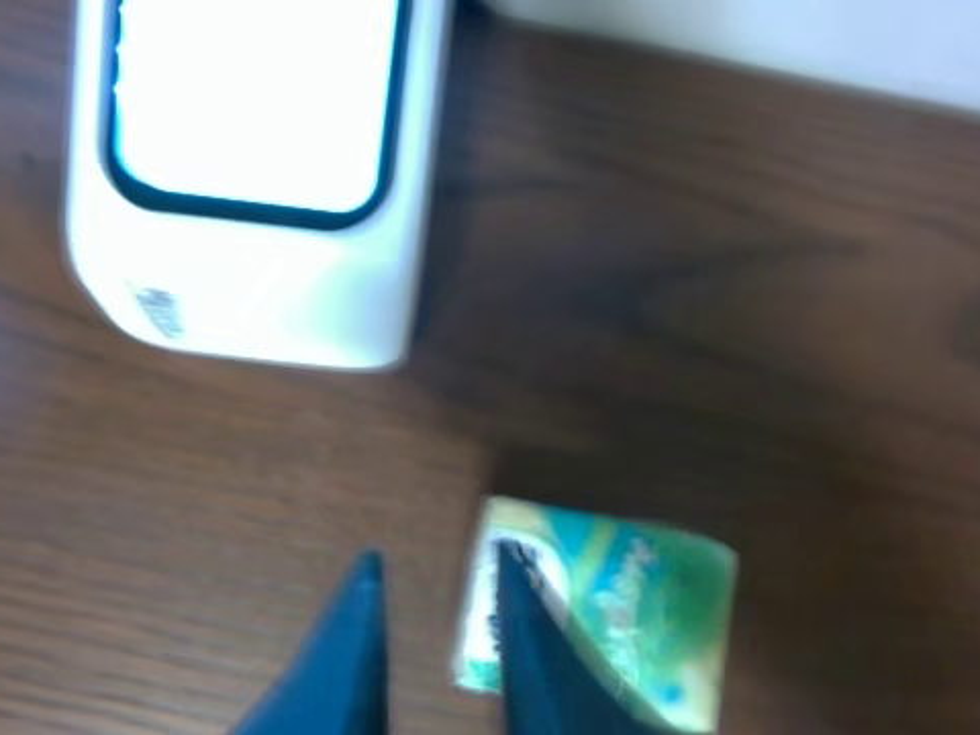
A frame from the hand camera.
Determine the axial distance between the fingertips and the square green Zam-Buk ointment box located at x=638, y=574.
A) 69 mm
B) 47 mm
A) 69 mm
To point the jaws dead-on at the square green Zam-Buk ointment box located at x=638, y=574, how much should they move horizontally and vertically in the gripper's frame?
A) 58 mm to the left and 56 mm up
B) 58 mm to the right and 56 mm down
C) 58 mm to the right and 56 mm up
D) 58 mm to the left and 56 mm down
B) 58 mm to the right and 56 mm down
